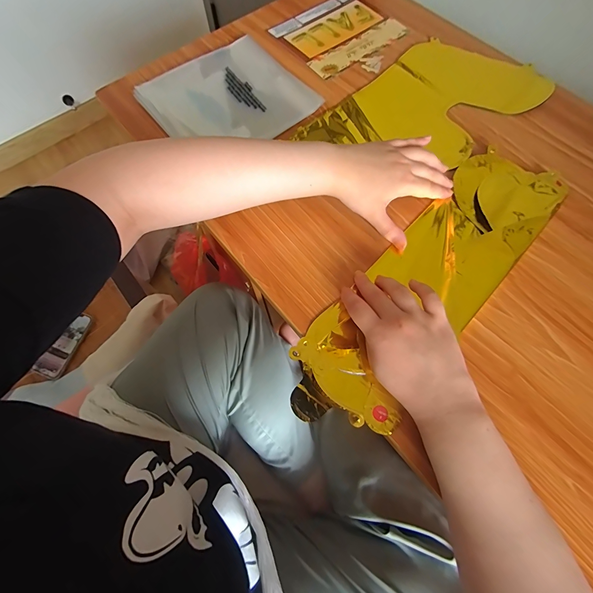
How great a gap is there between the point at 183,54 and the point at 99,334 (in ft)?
1.920

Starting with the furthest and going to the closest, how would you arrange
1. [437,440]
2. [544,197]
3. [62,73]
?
1. [62,73]
2. [544,197]
3. [437,440]

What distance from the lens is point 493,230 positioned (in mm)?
374

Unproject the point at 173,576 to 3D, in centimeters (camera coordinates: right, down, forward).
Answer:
(-11.7, 26.6, 29.7)

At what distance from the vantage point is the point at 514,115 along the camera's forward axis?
0.457 meters

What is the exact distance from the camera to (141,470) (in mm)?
296

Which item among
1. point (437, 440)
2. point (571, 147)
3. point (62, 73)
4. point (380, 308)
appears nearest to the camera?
point (437, 440)

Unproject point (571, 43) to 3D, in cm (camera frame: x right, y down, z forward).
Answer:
(57.0, -52.6, 64.6)

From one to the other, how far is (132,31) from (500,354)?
2.008 meters

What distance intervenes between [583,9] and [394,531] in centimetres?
99.8

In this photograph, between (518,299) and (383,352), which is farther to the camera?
(518,299)

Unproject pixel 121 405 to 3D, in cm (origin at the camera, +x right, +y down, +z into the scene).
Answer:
(-27.3, 16.9, 48.4)

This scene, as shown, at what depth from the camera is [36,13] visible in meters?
1.200

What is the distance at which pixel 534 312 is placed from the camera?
1.141ft

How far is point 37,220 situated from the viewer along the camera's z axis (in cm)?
25.3

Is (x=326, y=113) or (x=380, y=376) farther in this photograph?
(x=326, y=113)

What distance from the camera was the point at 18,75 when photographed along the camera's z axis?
1286mm

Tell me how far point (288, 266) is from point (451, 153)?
278mm

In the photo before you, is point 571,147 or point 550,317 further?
point 571,147

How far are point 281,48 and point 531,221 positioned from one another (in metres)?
0.471

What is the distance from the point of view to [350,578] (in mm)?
392

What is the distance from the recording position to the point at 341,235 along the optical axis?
0.394 m

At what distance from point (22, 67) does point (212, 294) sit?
5.070 feet
